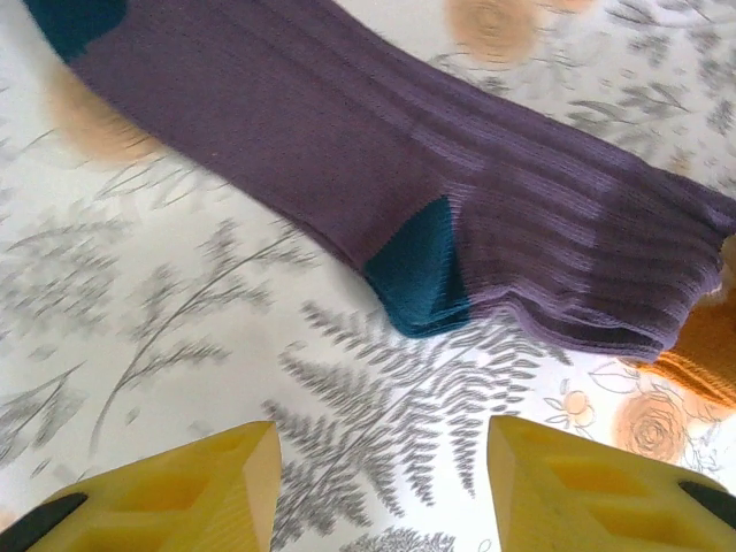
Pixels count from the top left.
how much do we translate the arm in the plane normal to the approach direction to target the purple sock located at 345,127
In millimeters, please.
Left: 12 millimeters, up: 49 millimeters.
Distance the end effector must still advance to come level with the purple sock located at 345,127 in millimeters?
106 millimeters.
